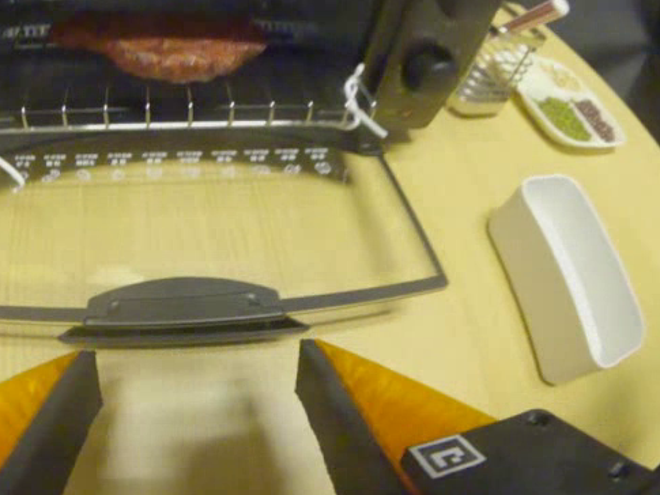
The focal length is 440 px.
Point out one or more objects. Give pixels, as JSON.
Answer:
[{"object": "wire basket", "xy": [496, 67]}, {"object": "empty white tray", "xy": [564, 276]}]

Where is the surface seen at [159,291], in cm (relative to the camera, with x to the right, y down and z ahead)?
(-8.5, 2.8, 21.0)

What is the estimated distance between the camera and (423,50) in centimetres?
24.2

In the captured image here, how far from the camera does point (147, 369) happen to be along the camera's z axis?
20.3 cm

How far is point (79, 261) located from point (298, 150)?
0.169 m

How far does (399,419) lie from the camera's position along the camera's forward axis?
0.113 meters

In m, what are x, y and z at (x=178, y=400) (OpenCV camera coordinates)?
(-0.069, 0.091, 0.201)

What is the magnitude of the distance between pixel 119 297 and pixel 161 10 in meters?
0.187

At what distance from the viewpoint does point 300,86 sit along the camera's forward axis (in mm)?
258

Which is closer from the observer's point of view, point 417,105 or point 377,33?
point 377,33

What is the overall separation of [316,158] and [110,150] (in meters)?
0.142

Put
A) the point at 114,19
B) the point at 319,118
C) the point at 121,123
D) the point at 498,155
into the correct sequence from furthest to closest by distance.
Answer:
the point at 498,155
the point at 319,118
the point at 121,123
the point at 114,19

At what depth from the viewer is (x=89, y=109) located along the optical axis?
216mm

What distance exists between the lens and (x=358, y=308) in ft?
0.857

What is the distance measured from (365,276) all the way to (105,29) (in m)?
0.225

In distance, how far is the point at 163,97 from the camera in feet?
0.762

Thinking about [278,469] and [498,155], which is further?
[498,155]

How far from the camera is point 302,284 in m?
0.253
